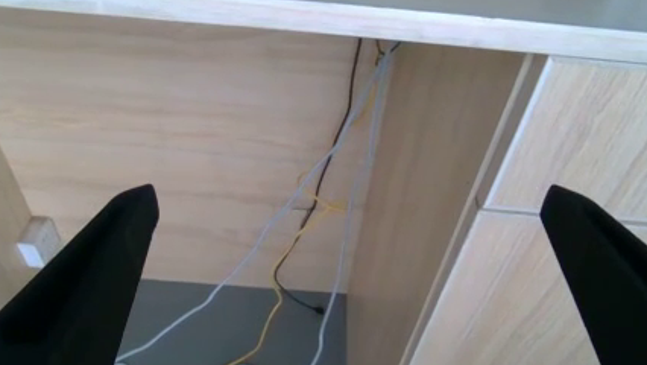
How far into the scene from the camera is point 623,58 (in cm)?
28.8

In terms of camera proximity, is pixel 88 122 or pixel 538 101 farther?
pixel 88 122

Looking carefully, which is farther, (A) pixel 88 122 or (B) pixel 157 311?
(B) pixel 157 311

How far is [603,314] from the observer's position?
103mm

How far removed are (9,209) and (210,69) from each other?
1.734ft

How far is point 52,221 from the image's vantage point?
3.635 feet

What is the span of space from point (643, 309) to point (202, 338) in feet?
3.73

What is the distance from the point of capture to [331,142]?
36.80 inches

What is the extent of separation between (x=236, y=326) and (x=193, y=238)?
0.23 m

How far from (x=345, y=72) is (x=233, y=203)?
0.38 m

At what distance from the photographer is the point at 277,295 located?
1.21 meters

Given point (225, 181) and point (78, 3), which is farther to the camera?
point (225, 181)

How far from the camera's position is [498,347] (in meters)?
0.51

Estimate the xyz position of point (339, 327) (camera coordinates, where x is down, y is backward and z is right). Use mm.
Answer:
(340, -1155, 40)

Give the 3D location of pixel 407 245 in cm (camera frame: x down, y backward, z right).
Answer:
(7.5, -58.4, 10.0)

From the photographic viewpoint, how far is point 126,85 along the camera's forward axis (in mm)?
877

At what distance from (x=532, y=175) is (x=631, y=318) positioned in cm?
27.1

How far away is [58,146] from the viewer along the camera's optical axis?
971mm

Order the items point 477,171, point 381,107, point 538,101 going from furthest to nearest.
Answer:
point 381,107, point 477,171, point 538,101

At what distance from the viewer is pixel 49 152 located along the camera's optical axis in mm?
984

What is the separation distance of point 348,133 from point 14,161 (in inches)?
26.35

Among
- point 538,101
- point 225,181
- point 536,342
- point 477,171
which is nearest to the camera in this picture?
point 538,101

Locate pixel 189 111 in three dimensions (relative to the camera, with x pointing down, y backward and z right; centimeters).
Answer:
(-12.3, -90.7, -23.7)
